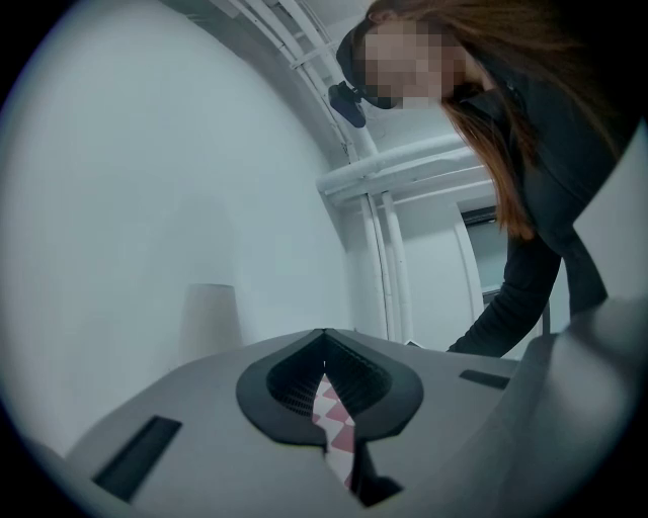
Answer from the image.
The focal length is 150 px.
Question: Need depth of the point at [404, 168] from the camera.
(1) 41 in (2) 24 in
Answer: (1) 41 in

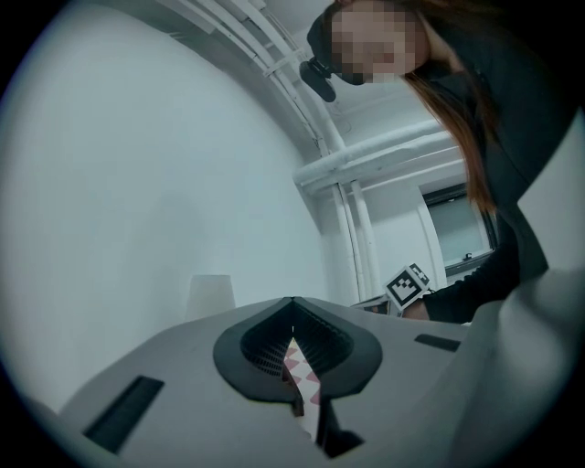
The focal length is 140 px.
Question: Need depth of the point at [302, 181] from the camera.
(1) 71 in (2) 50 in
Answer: (2) 50 in

